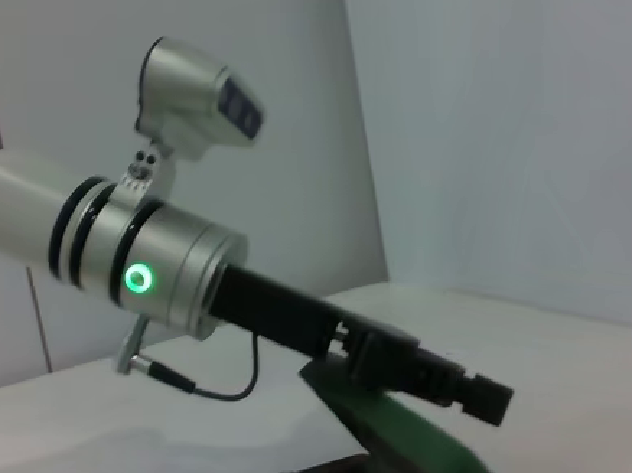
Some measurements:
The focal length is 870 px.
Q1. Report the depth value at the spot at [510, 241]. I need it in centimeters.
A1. ~78.5 centimeters

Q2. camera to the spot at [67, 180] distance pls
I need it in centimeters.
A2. ~41.2 centimeters

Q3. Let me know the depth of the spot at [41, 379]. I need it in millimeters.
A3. ~789 millimeters

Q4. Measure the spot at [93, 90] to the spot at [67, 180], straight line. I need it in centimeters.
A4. ~42.3 centimeters

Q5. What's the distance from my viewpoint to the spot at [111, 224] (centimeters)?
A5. ~40.1 centimeters

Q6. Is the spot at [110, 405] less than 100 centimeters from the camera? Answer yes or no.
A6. Yes

